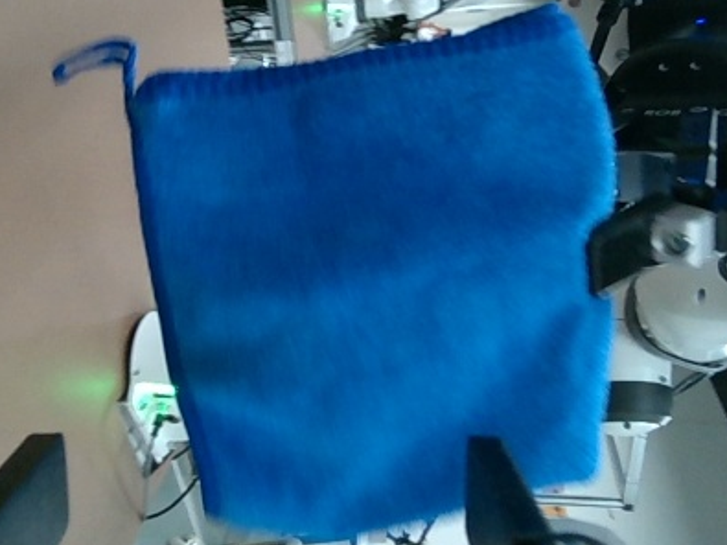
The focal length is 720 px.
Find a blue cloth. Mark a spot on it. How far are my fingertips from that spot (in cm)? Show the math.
Where the fingertips would meet: pixel (266, 482), depth ≈ 16.4 cm
Blue cloth: pixel (369, 221), depth ≈ 25.4 cm
Ahead = object depth - fingertip depth = 25.4 - 16.4 = 9.0 cm
Right of the fingertips ≈ 3.1 cm
Down from the fingertips ≈ -5.9 cm
Straight-line distance = sqrt(ahead^2 + right^2 + down^2) = sqrt(9.0^2 + 3.1^2 + (-5.9)^2) = 11.2 cm
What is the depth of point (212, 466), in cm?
26.4
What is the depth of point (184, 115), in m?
0.25
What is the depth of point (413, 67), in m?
0.25
